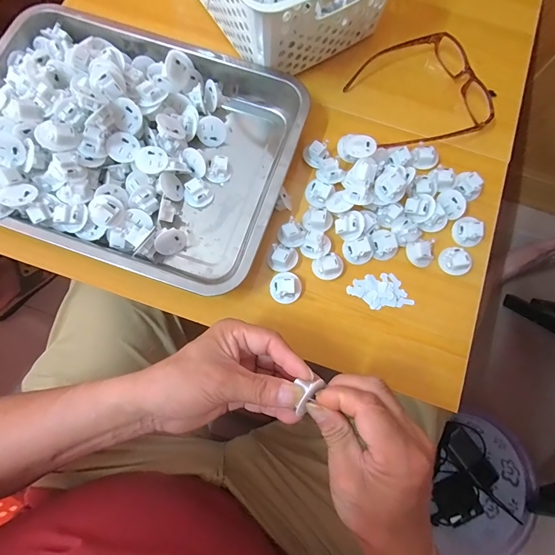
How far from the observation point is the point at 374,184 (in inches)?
14.61

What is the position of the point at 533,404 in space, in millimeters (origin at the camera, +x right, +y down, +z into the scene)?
(674, 335, 906)

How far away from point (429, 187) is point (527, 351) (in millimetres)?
837

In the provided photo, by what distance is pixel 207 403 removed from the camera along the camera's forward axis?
0.833 ft

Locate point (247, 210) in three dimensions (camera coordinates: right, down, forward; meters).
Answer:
(-0.033, -0.075, 0.385)

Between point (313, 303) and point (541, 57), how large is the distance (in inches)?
23.60

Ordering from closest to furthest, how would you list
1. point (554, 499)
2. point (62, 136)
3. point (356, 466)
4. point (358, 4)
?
point (356, 466) < point (62, 136) < point (358, 4) < point (554, 499)

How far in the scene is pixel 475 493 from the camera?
2.402ft

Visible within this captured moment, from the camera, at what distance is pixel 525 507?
699mm

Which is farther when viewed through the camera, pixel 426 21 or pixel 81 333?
pixel 426 21

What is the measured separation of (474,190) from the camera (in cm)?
38.2

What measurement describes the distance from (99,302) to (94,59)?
0.261m

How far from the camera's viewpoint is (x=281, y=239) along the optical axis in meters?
0.375

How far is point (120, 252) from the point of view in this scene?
356 mm

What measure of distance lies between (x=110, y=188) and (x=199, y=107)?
5.45 inches

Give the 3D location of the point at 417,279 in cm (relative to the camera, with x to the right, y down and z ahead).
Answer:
(15.2, 0.2, 37.3)

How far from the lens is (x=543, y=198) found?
90.9 centimetres

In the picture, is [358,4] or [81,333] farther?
[81,333]

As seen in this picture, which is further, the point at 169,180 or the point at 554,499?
the point at 554,499

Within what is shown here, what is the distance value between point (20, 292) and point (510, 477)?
1190 millimetres

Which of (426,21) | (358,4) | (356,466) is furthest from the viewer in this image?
(426,21)

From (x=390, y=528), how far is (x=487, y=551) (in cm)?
72.5

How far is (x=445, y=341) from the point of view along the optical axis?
36.0 centimetres
